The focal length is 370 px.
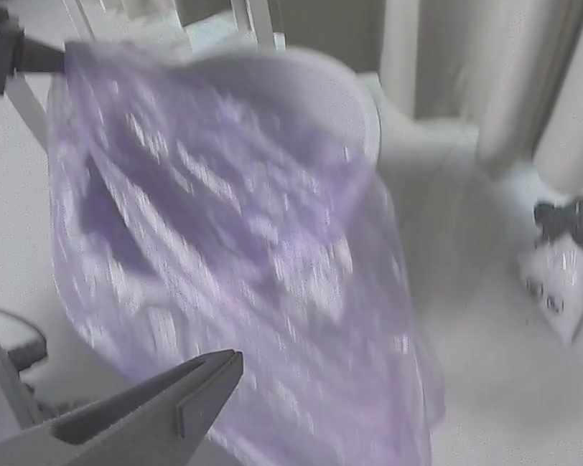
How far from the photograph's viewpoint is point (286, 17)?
0.527 metres

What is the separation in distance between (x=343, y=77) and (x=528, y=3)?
20.2 cm

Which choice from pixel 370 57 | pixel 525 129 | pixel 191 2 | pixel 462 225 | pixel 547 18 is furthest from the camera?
pixel 191 2

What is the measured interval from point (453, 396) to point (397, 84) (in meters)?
0.425

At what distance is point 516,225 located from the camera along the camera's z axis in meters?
0.425

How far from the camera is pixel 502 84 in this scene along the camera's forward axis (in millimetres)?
341

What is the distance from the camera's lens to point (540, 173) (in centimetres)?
41.1

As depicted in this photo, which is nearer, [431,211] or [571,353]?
[571,353]

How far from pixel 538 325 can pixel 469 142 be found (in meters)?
0.302

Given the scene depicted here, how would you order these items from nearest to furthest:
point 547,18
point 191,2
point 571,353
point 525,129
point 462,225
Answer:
point 547,18
point 571,353
point 525,129
point 462,225
point 191,2

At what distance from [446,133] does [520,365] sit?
365 millimetres

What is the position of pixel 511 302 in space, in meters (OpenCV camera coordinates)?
(0.246, 0.089, 0.378)

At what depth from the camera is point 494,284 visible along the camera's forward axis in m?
0.395

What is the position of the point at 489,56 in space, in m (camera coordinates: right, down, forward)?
(0.247, -0.227, 0.395)

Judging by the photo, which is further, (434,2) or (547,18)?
(434,2)

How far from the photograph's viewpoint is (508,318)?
0.370 m

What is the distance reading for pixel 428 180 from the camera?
0.495m

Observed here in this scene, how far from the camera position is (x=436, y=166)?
0.506 m

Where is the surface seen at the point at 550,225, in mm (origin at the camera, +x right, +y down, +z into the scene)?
(272, 0, 332)

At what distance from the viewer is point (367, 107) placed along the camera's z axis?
24.3cm

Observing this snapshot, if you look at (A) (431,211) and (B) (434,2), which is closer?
(B) (434,2)

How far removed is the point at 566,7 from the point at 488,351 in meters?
0.375

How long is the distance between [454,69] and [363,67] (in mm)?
194
